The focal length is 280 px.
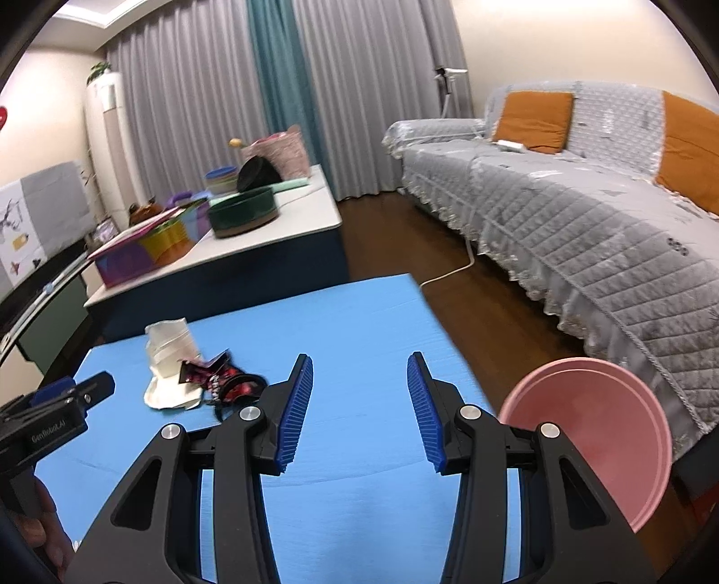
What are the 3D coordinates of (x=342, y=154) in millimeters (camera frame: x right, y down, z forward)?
(-132, -1112, 1989)

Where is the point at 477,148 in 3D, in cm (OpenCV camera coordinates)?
(55.5, -68.9, 108.7)

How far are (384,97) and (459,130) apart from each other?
72.3 centimetres

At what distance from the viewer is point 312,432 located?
9.14 inches

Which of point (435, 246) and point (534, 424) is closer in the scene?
point (534, 424)

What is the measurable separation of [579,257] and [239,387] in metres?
0.689

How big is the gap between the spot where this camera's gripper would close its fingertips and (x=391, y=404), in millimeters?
138

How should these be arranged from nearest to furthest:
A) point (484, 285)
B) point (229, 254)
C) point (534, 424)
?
point (534, 424)
point (229, 254)
point (484, 285)

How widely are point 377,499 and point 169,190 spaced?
2.536 metres

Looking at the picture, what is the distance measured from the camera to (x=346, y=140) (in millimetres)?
1932

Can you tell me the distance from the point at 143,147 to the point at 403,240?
2274 mm

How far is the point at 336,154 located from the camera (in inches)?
77.92

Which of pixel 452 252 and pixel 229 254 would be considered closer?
pixel 229 254

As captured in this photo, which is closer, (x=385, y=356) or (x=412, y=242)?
(x=385, y=356)

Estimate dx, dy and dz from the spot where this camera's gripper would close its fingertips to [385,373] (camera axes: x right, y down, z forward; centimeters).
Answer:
(2.7, 4.6, 15.1)

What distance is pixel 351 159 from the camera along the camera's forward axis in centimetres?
201.8

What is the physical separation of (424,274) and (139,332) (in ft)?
3.115

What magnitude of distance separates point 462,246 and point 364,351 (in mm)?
1029

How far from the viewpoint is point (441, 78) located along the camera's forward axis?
5.412 feet

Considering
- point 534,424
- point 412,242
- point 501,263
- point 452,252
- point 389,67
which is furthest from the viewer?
point 389,67

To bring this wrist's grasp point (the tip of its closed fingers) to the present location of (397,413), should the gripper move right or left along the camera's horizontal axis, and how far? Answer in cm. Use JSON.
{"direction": "right", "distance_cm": 3.4}

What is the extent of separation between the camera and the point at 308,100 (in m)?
1.698

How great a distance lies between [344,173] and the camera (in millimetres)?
2071

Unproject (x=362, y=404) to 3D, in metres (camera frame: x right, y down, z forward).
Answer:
(0.003, 0.105, 0.252)

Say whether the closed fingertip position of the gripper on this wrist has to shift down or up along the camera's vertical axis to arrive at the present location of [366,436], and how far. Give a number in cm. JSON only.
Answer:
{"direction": "down", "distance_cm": 8.8}

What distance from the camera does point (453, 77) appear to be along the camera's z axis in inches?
61.26

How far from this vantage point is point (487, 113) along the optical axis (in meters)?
1.449
